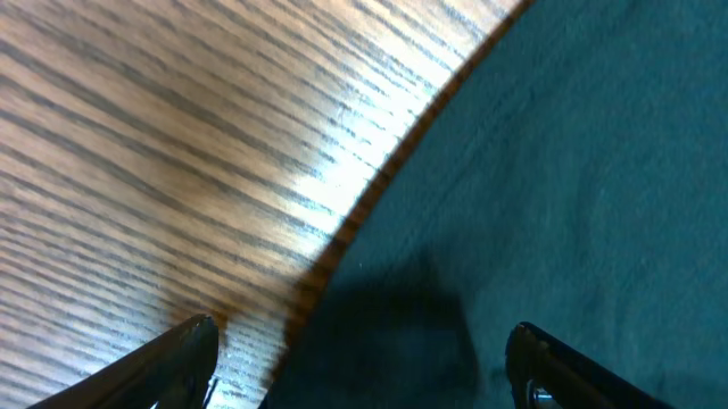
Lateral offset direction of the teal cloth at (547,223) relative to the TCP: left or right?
right

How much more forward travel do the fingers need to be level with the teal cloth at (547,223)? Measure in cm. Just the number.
3

